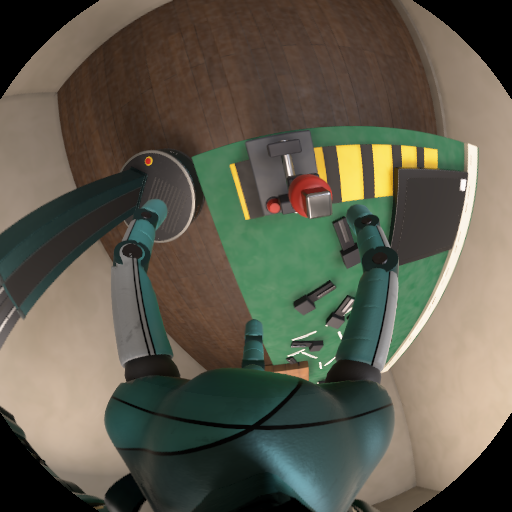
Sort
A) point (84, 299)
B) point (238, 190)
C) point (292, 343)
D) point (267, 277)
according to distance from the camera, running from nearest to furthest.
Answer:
point (238, 190) → point (267, 277) → point (292, 343) → point (84, 299)

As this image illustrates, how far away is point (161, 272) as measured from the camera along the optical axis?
1403 millimetres

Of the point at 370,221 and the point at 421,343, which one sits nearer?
the point at 370,221

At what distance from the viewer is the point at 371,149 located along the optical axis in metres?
0.271

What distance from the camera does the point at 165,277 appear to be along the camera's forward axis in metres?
1.432

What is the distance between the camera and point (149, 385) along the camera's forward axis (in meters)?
0.033

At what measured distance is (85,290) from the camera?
99.6 cm

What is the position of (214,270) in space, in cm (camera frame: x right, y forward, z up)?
(-32.1, 136.9, -11.2)

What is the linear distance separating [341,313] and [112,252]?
1.800m

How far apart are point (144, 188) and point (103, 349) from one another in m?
1.376

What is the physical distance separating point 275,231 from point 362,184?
221 mm

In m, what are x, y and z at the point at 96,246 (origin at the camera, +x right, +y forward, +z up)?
(-1.443, 1.185, 0.086)

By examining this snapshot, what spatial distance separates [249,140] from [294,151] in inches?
3.65

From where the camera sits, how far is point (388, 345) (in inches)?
1.72

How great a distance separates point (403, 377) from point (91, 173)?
13.665 feet

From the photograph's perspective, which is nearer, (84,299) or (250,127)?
(250,127)

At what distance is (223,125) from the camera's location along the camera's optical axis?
81.7cm

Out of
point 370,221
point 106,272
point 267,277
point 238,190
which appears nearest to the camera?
point 370,221

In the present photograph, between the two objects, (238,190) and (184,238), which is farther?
(184,238)

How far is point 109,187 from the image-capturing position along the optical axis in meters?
0.512

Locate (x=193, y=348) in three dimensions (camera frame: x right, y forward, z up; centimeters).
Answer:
(-84.5, 212.6, -125.1)

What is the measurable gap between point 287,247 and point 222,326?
162.0cm

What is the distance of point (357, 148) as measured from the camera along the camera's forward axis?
0.277 meters
